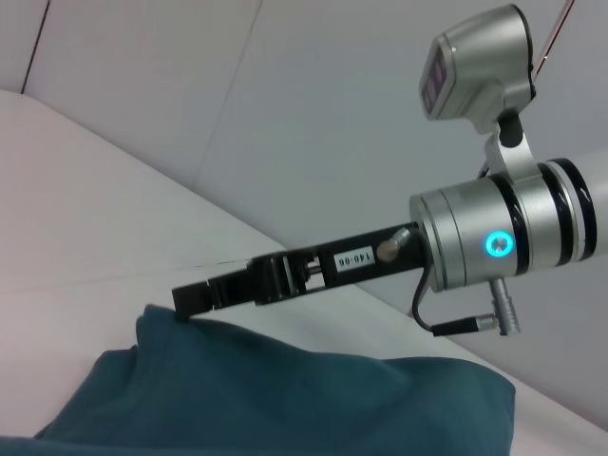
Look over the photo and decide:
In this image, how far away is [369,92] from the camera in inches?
30.37

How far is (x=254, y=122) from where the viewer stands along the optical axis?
2.800 feet

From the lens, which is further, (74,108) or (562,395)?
(74,108)

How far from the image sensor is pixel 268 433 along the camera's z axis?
0.329 m

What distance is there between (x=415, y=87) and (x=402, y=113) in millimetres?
35

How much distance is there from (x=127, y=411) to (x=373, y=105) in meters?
0.560

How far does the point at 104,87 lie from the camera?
97.3 cm

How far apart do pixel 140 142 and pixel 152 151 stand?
29 millimetres

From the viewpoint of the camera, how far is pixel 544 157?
0.678m

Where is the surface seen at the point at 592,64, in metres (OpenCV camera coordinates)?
(0.328, -0.187, 0.651)

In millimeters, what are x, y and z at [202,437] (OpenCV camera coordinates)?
(-49, 107, 303)

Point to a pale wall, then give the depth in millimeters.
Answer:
(332,113), 796 millimeters

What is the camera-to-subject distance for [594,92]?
65.2 centimetres

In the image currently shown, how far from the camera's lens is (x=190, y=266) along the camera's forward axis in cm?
59.8

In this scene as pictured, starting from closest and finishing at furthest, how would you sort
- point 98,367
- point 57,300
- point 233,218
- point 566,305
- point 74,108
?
point 98,367 → point 57,300 → point 566,305 → point 233,218 → point 74,108

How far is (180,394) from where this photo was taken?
0.333m

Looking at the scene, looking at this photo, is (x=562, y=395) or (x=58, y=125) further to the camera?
(x=58, y=125)

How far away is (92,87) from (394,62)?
524mm
